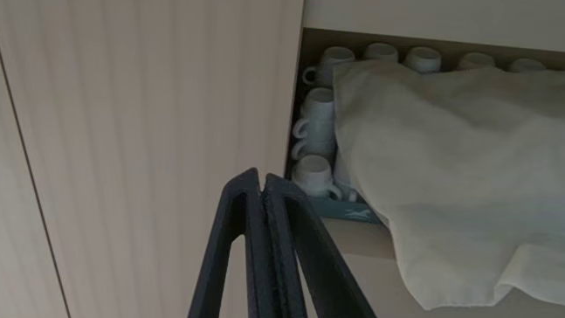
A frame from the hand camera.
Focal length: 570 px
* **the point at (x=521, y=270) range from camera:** 95 centimeters
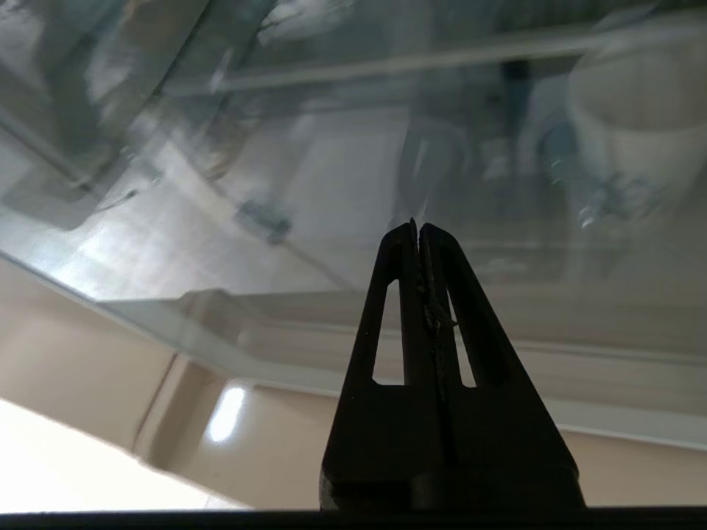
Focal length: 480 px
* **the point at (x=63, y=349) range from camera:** 51 centimeters
